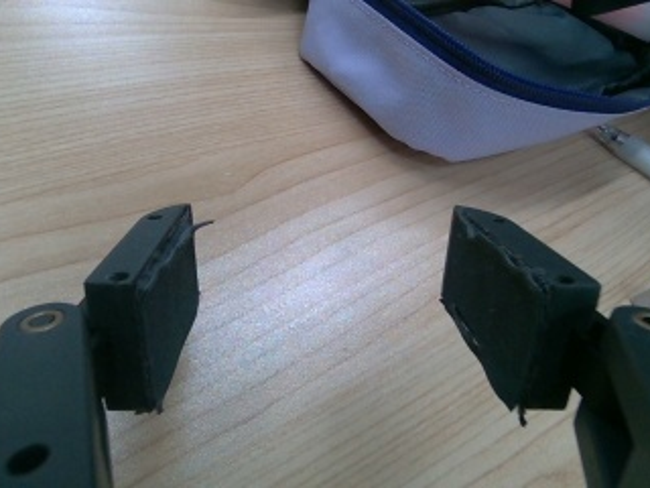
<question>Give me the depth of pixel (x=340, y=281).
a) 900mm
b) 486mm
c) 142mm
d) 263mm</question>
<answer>c)</answer>
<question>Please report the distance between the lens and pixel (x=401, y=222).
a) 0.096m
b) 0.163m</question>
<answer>b)</answer>
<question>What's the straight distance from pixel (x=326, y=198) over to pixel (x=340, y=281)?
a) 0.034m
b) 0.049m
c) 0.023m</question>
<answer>a)</answer>
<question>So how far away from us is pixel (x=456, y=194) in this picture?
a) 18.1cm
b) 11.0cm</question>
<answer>a)</answer>
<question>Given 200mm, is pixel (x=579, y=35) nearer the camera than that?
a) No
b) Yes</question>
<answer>a)</answer>
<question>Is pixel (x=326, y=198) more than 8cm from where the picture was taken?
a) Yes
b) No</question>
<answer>a)</answer>
